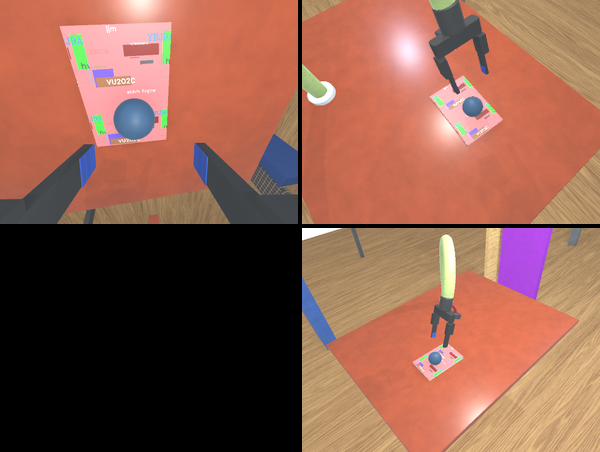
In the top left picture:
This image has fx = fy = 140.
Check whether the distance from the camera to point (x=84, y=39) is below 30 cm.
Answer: yes
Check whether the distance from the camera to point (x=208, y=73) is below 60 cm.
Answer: yes
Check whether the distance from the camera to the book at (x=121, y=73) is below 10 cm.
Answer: no
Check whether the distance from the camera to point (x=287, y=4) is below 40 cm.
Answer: yes
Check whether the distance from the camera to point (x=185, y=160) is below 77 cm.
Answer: yes
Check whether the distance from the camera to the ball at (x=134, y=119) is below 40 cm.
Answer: yes
